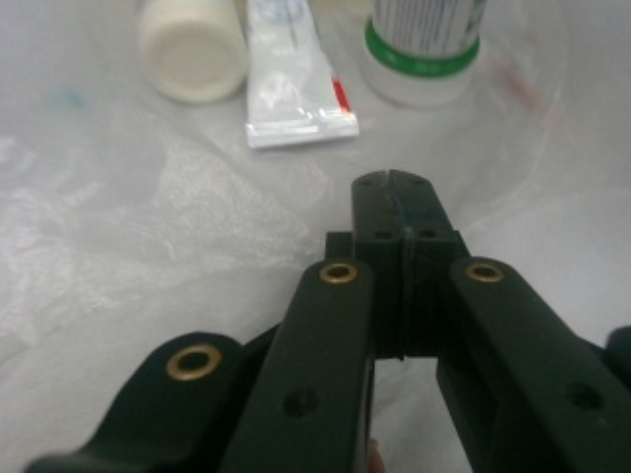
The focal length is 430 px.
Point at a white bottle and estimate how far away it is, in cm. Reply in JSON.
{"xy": [192, 50], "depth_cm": 13.0}
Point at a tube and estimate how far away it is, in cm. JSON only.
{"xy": [292, 79], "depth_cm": 14.3}
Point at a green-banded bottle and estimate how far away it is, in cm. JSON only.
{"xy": [424, 46], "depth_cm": 13.3}
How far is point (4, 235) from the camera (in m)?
0.11
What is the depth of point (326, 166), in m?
0.13
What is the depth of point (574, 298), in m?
0.12
